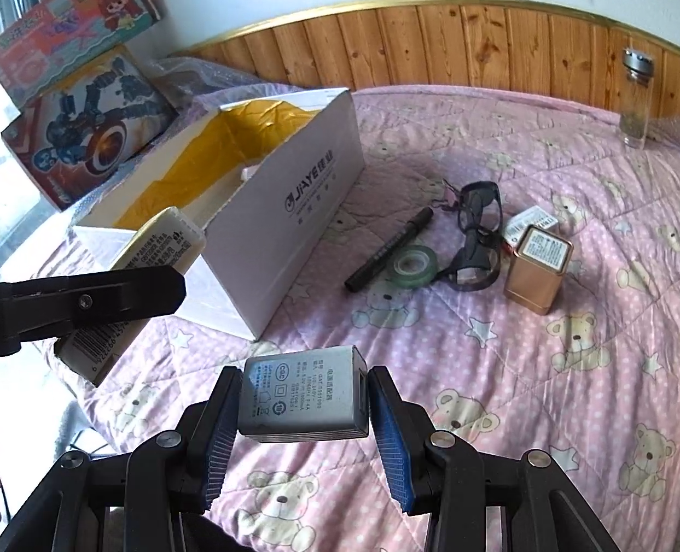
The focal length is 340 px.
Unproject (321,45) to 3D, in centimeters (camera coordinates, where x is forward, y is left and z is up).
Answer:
(66.8, 2.7, 54.9)

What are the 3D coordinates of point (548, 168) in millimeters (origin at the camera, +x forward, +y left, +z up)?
(394, -298, 151)

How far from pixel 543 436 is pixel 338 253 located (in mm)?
259

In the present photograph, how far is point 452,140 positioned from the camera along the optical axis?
485mm

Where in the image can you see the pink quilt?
(579, 417)

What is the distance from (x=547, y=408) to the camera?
0.197 meters

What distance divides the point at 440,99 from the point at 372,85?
17.6 centimetres

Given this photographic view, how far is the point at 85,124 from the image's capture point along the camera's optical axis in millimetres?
636

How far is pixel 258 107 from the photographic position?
447 mm

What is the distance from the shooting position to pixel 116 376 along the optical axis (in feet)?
0.931

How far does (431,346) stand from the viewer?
255mm

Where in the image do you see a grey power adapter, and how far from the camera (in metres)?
(306,398), 0.101 metres

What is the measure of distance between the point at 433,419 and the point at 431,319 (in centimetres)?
8.7

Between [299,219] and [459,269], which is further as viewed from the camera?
[299,219]

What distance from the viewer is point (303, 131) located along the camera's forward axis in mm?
299

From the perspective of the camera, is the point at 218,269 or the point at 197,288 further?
the point at 197,288

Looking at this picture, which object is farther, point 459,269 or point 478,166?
point 478,166

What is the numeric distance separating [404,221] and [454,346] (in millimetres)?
161

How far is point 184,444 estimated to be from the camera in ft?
0.229
